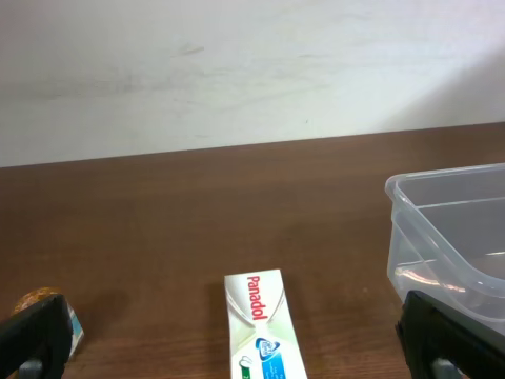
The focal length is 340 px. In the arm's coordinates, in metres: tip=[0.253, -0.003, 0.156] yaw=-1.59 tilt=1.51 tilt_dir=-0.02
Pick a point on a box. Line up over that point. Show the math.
Box: at (259, 320)
Where the gripper would land: below the image
Gap right in the image ≈ 0.006 m
Gap up in the image ≈ 0.108 m
Image right, in the arm's axes = (cos(yaw), sin(yaw)) = (cos(-1.59), sin(-1.59)) = (-0.019, -1.000)
Image up, in the arm's axes = (-sin(yaw), cos(yaw)) = (1.000, -0.019)
Move = gap right · image right + gap up · image up = 0.006 · (-0.019, -1.000) + 0.108 · (1.000, -0.019) = (0.108, -0.008) m
Target = tip + move = (0.253, -0.003) + (0.108, -0.008) = (0.361, -0.011) m
Length of the move = √(0.108² + (-0.008)²) = 0.108 m
Already lined up (within 0.02 m)? 0.108 ≥ 0.02, so no
